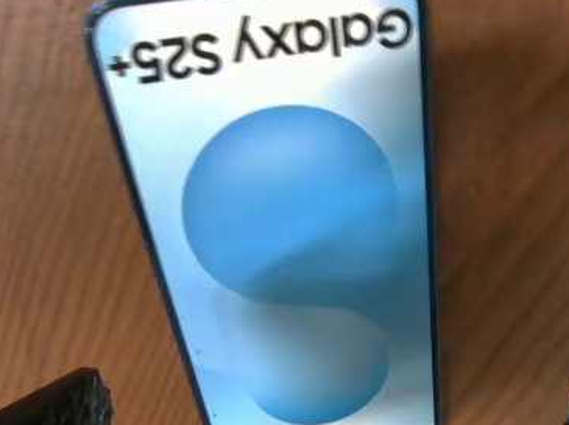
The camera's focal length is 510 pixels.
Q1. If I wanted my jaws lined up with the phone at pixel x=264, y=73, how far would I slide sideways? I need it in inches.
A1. Left: 0.7 in.

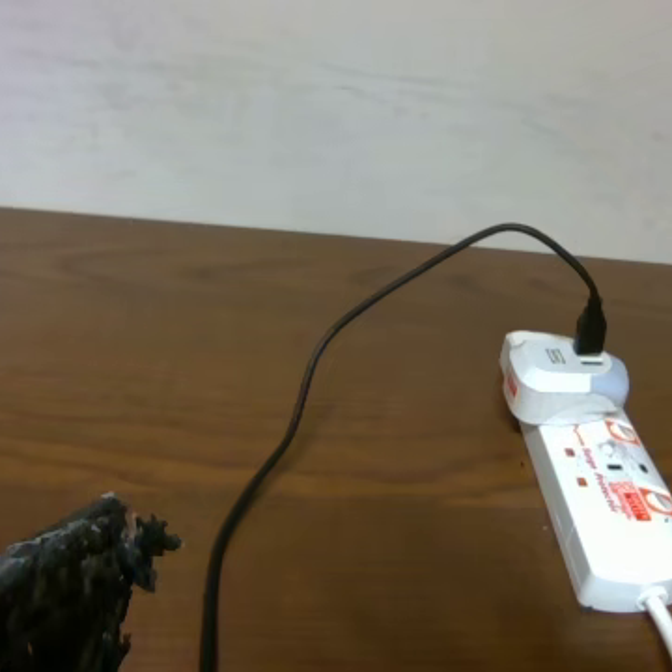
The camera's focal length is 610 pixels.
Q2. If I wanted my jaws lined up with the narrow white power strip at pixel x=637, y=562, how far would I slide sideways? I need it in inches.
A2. Right: 3.8 in.

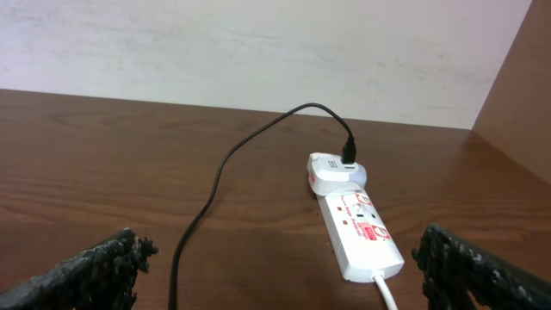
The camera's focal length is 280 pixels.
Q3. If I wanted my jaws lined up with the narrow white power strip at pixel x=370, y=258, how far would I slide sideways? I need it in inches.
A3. Right: 3.8 in.

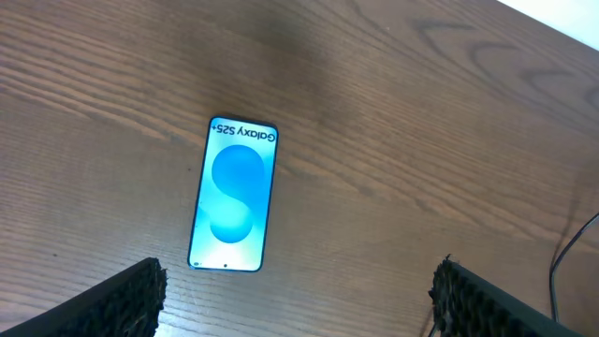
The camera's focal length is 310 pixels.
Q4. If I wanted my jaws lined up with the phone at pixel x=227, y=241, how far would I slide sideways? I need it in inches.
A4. Left: 3.0 in.

